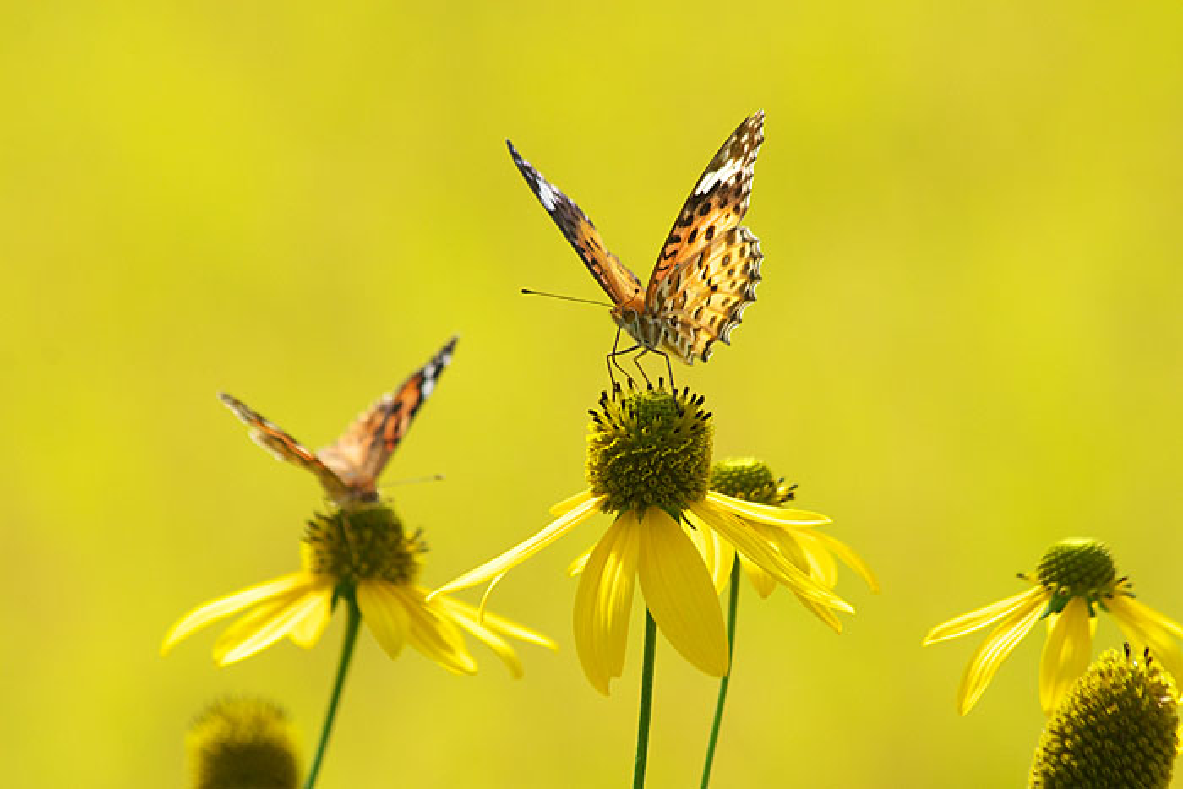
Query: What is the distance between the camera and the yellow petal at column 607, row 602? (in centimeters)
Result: approximately 27.6 cm
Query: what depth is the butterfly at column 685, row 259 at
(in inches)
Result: approximately 12.7 in
